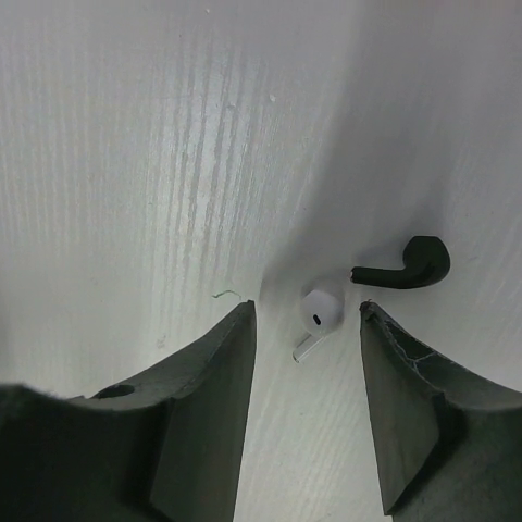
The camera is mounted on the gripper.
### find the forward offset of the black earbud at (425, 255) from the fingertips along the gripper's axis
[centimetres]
0.6 cm

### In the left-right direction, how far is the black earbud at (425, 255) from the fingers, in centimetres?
right 3.8 cm

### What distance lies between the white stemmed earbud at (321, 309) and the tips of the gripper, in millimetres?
7 mm

